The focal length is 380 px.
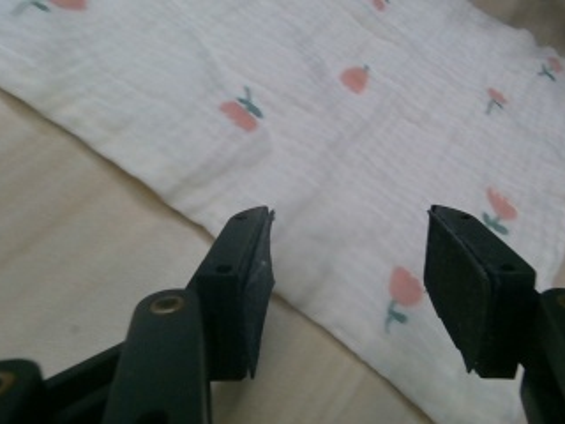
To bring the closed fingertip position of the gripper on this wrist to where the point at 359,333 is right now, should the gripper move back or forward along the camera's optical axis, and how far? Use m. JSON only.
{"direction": "forward", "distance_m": 0.026}

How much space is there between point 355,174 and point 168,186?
0.263 ft

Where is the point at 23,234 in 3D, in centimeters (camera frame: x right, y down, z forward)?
(-8.4, 0.7, 13.1)

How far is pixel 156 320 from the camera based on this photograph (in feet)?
0.216

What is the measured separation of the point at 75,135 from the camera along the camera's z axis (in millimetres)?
152

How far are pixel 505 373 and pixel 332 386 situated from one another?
0.226ft

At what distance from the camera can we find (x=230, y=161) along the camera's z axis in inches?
6.35

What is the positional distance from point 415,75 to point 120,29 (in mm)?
157

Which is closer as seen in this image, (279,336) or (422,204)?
(279,336)

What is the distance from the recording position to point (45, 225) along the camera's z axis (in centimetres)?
13.4

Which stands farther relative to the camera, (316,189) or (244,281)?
(316,189)

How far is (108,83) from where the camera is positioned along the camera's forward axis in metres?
0.167

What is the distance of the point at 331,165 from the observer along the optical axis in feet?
0.564

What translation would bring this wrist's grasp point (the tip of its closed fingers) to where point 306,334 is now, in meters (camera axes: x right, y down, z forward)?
(-0.010, 0.036, 0.022)

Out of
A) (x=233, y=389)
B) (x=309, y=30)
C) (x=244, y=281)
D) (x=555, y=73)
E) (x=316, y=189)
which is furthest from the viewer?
(x=555, y=73)

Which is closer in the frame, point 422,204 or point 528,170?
point 422,204

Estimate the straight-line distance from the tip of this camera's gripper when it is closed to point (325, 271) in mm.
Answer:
38

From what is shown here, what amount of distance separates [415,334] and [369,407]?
0.033 meters

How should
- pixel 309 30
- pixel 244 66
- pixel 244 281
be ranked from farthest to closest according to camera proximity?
pixel 309 30, pixel 244 66, pixel 244 281

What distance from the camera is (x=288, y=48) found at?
0.205 metres

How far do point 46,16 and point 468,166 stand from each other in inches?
8.34

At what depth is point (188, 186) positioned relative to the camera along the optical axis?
152 millimetres

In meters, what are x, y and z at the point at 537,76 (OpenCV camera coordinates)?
(0.179, -0.095, 0.254)

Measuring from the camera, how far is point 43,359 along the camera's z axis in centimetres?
11.5

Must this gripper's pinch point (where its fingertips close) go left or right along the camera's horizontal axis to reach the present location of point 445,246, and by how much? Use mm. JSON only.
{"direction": "right", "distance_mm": 19}

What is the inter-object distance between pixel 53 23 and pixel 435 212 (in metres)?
0.183

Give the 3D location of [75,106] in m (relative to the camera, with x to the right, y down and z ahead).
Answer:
(-0.082, -0.042, 0.158)
